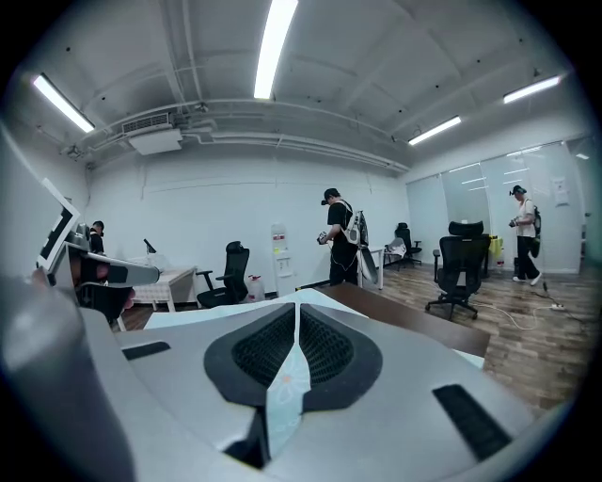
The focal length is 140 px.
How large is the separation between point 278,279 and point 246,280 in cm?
50.8

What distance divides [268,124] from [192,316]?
9.715 feet

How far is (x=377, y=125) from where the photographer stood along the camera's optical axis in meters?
2.730

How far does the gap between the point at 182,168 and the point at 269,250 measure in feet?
7.158

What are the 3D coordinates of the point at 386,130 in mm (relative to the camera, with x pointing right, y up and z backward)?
(2136, 2597, -2694)

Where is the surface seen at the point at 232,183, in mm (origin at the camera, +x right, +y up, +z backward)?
(-1158, 919, -2262)

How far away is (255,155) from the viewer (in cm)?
240.4

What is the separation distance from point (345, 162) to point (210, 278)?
371.3cm

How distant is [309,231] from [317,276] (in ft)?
2.968

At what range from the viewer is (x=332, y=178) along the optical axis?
9.611 ft

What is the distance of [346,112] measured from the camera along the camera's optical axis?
2.439 metres

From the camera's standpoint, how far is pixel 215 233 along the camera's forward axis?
2.152 m

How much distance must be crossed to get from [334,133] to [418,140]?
5.834 ft

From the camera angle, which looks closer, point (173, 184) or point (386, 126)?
point (173, 184)

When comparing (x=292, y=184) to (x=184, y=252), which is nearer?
(x=184, y=252)

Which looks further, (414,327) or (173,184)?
(173,184)

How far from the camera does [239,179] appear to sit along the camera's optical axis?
230.2 centimetres

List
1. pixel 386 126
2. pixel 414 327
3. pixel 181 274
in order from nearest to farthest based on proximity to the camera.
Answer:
pixel 414 327 < pixel 181 274 < pixel 386 126

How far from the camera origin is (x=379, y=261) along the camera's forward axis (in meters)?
2.252

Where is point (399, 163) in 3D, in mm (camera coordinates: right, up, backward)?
(2616, 1899, -3030)

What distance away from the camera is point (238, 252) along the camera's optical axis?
5.986 ft

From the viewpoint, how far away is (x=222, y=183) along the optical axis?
2.203 m

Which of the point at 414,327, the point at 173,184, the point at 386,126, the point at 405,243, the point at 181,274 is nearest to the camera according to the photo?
the point at 414,327
